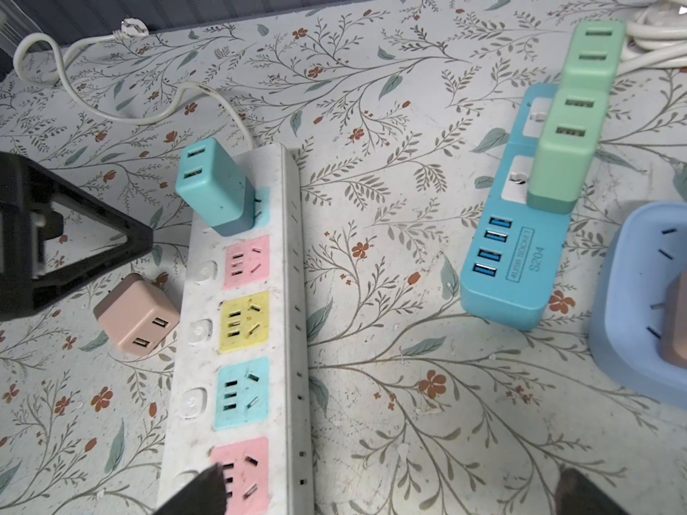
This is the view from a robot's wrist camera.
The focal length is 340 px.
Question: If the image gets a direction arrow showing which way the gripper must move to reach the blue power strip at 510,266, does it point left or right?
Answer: right

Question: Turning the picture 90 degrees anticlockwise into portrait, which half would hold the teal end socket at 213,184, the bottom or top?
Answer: bottom

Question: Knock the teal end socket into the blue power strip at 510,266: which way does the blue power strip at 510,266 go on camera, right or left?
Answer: right

